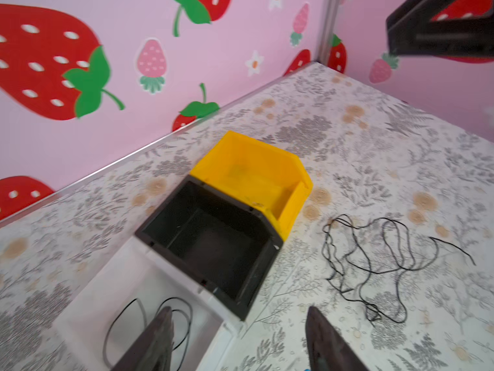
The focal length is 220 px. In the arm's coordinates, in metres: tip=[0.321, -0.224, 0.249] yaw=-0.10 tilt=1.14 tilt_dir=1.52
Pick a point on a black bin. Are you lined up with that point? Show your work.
Black bin: at (215, 237)
Spot straight below the gripper: (255, 358)
Error right in the image ≈ -0.061 m
Error up in the image ≈ 0.160 m
Image right, in the arm's axes = (cos(yaw), sin(yaw)) = (cos(-0.10), sin(-0.10)) = (0.995, -0.100)
Image up, in the arm's axes = (-sin(yaw), cos(yaw)) = (0.100, 0.995)
Move = error right × image right + error up × image up = -0.061 × (0.995, -0.100) + 0.160 × (0.100, 0.995) = (-0.045, 0.165) m
New position = tip + move = (0.321, -0.224) + (-0.045, 0.165) = (0.276, -0.059) m
Distance to move = √((-0.045)² + 0.165²) = 0.171 m
Lined up (within 0.02 m)? 0.171 ≥ 0.02, so no
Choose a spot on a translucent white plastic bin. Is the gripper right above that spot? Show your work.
Translucent white plastic bin: at (137, 274)
Spot straight below the gripper: (255, 358)
Error right in the image ≈ -0.171 m
Error up in the image ≈ 0.096 m
Image right, in the arm's axes = (cos(yaw), sin(yaw)) = (cos(-0.10), sin(-0.10)) = (0.995, -0.100)
Image up, in the arm's axes = (-sin(yaw), cos(yaw)) = (0.100, 0.995)
Move = error right × image right + error up × image up = -0.171 × (0.995, -0.100) + 0.096 × (0.100, 0.995) = (-0.161, 0.113) m
New position = tip + move = (0.321, -0.224) + (-0.161, 0.113) = (0.160, -0.111) m
Distance to move = √((-0.161)² + 0.113²) = 0.197 m
Lined up (within 0.02 m)? 0.197 ≥ 0.02, so no
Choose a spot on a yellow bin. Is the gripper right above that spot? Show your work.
Yellow bin: at (259, 173)
Spot straight below the gripper: (255, 358)
Error right in the image ≈ 0.022 m
Error up in the image ≈ 0.286 m
Image right, in the arm's axes = (cos(yaw), sin(yaw)) = (cos(-0.10), sin(-0.10)) = (0.995, -0.100)
Image up, in the arm's axes = (-sin(yaw), cos(yaw)) = (0.100, 0.995)
Move = error right × image right + error up × image up = 0.022 × (0.995, -0.100) + 0.286 × (0.100, 0.995) = (0.050, 0.282) m
New position = tip + move = (0.321, -0.224) + (0.050, 0.282) = (0.371, 0.058) m
Distance to move = √(0.050² + 0.282²) = 0.286 m
Lined up (within 0.02 m)? 0.286 ≥ 0.02, so no
